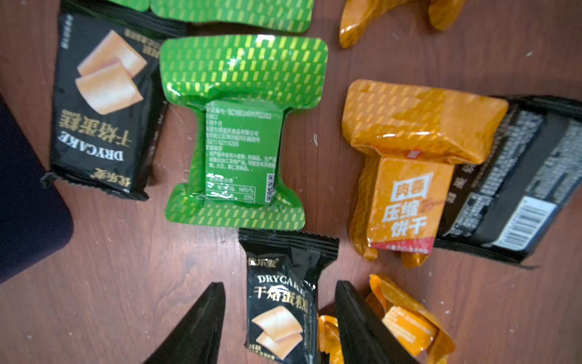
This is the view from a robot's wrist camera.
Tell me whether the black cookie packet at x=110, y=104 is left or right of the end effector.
That's left.
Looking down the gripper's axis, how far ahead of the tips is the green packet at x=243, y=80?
Approx. 2.8 centimetres.
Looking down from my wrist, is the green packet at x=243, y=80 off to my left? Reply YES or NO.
YES
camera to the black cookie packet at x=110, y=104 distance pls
The black cookie packet at x=110, y=104 sits about 8.8 centimetres away.
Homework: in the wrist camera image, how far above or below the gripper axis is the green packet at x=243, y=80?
Go 8.5 centimetres up.
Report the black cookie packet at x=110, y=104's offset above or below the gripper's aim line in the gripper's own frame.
It's 7.6 centimetres up.
